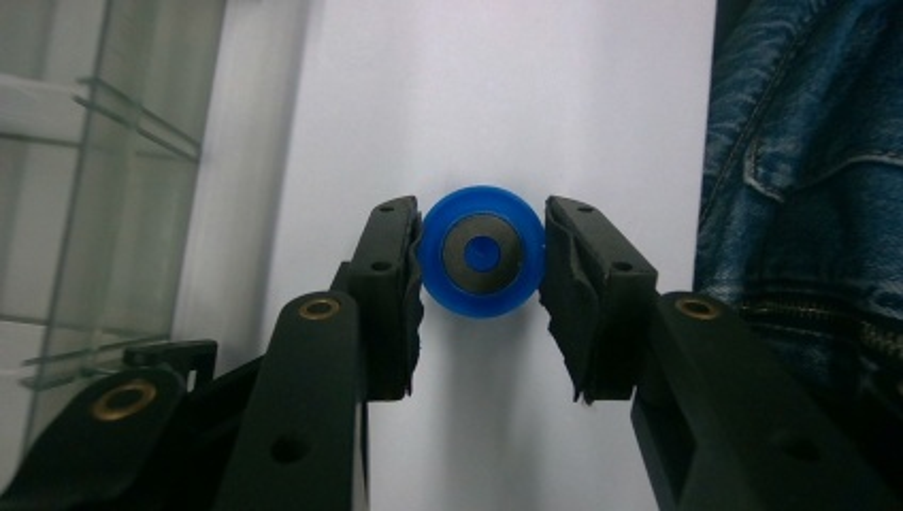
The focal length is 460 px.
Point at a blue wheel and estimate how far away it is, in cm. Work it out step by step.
Location: (480, 256)
Opposite edges: (481, 186), (481, 316)
Span in pixels = 316 - 186 = 130 px
Physical span: about 2.7 cm
Distance from the camera = focal length * physical span / span in pixels = 460 * 2.7 / 130 = 9.6 cm
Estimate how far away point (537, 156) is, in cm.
12.5
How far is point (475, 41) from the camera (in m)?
0.127
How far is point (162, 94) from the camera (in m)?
0.120
